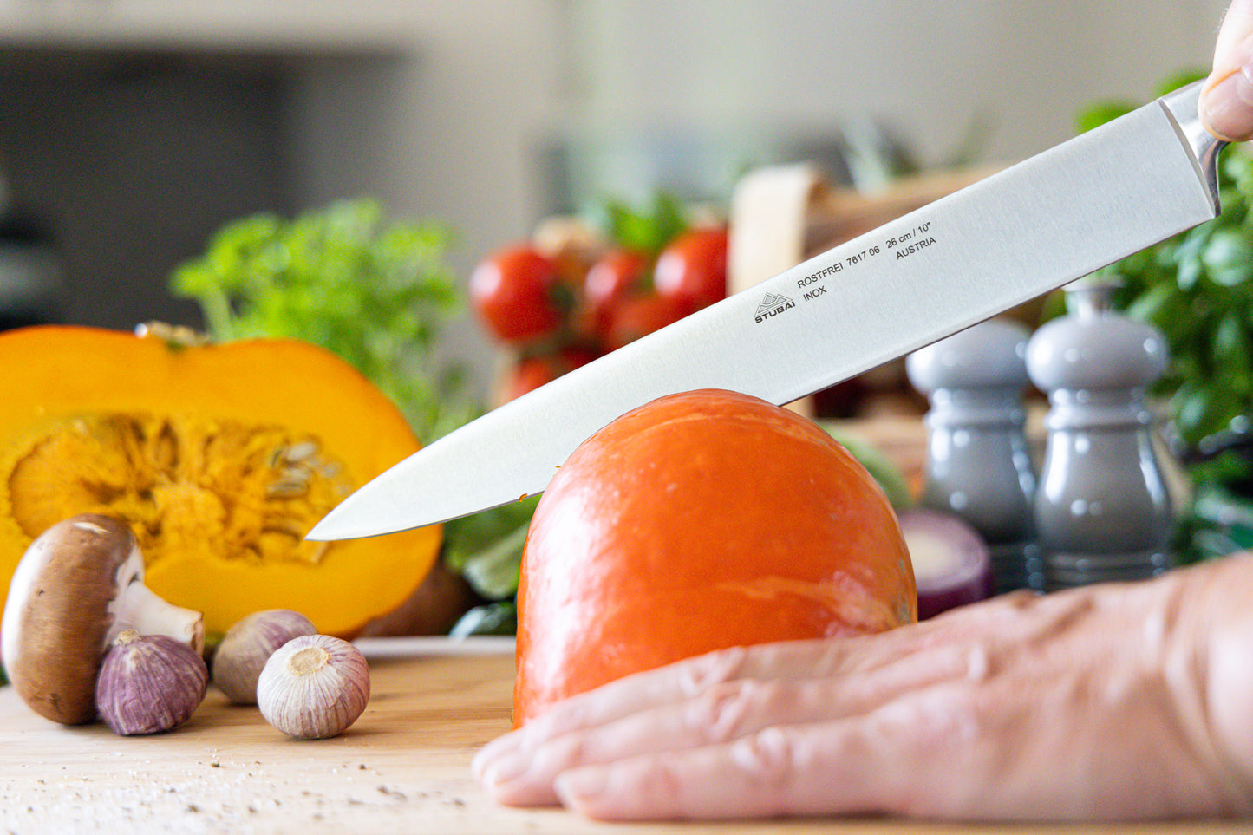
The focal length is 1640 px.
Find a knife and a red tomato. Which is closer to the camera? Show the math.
Knife: pixel (835, 307), depth ~ 45.2 cm
Red tomato: pixel (543, 370), depth ~ 85.2 cm
Comparison: 45.2 < 85.2
Closer: knife
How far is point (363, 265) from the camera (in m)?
0.76
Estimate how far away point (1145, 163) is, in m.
0.45
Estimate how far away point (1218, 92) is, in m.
0.43
